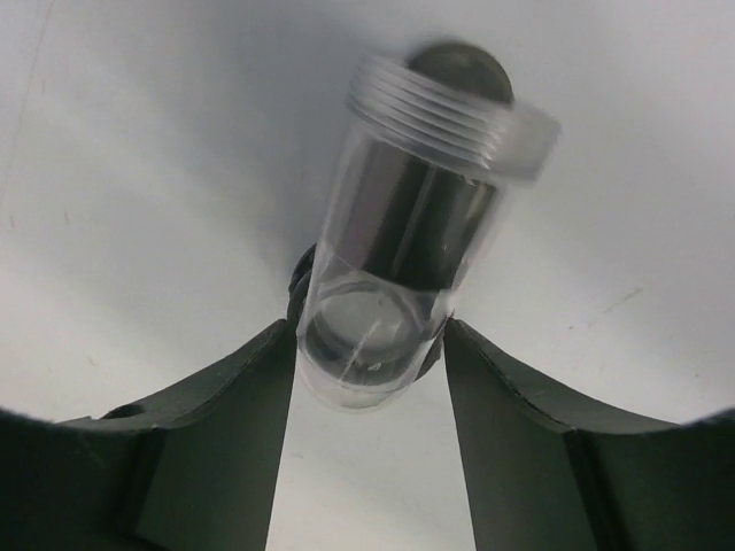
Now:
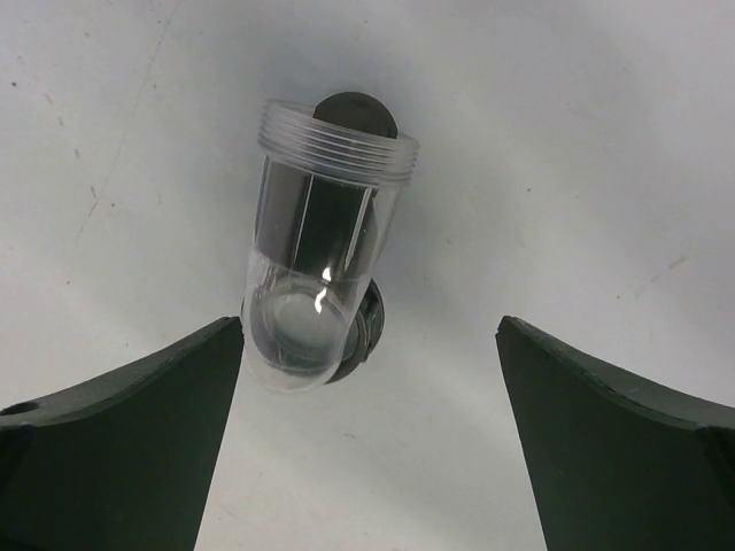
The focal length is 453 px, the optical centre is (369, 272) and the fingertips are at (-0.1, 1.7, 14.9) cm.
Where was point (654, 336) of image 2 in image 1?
[605, 365]
